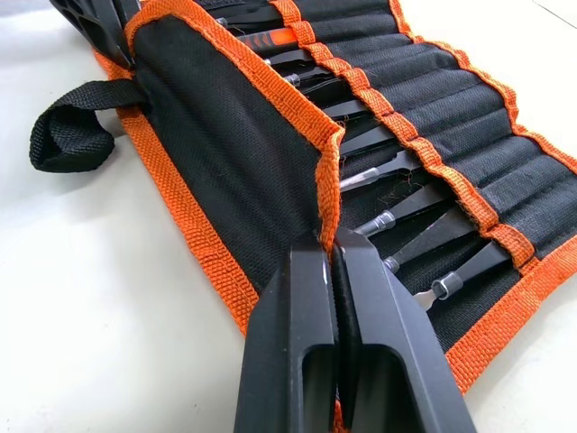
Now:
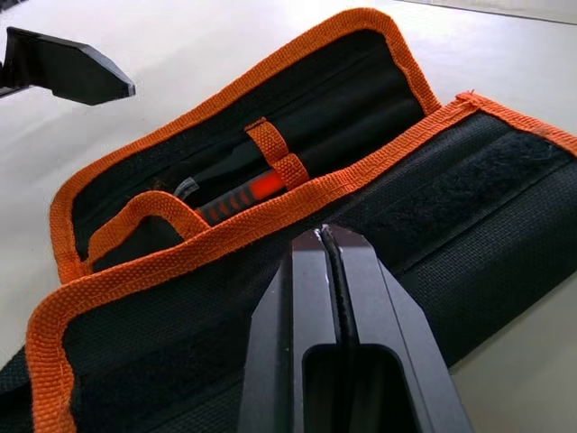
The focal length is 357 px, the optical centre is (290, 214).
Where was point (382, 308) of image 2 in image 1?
on the gripper
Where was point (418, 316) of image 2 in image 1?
on the gripper
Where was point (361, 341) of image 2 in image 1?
on the gripper
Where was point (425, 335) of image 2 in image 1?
on the gripper
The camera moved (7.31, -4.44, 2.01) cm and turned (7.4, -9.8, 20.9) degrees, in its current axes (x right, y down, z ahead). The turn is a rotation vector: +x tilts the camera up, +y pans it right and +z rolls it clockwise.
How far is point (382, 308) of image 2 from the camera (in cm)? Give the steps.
Match in image 1: it moves with the camera, so can't triangulate
Depth by eye ≈ 6.4 cm
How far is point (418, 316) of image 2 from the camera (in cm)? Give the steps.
Match in image 1: it moves with the camera, so can't triangulate
Depth by eye ≈ 6.5 cm
